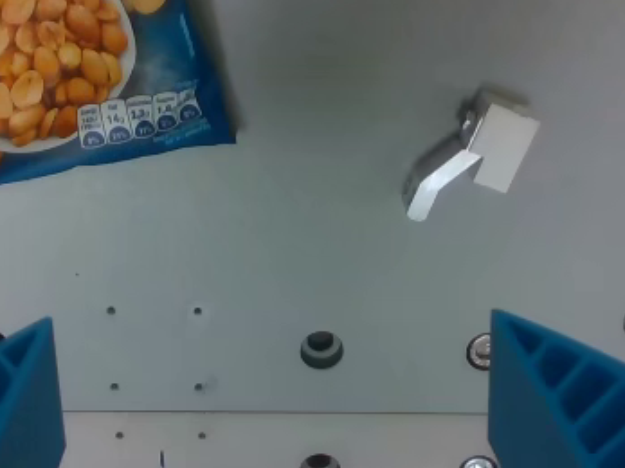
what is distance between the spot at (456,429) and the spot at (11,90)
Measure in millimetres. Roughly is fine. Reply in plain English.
The distance from the spot at (456,429) to the spot at (11,90) is 233 millimetres.
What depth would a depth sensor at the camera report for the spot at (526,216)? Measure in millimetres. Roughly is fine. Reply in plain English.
From where the picture was taken, the spot at (526,216) is about 438 millimetres away.
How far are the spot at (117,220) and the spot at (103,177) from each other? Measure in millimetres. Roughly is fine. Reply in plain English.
The spot at (117,220) and the spot at (103,177) are 19 millimetres apart.
